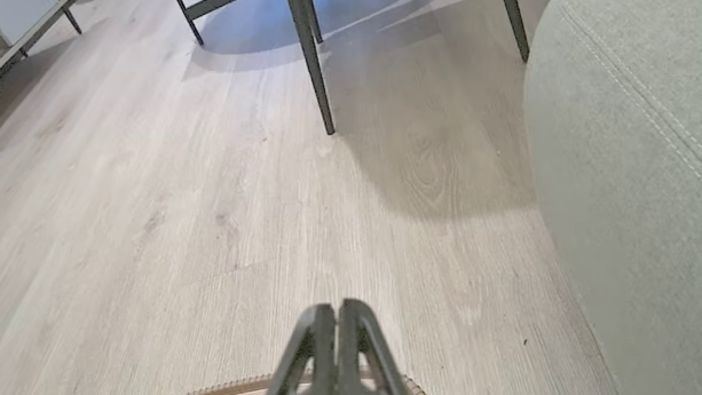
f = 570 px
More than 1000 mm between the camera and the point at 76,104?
yep
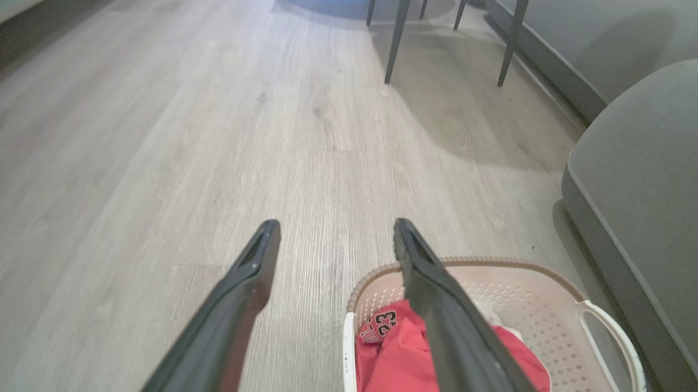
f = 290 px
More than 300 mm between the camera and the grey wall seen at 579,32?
yep
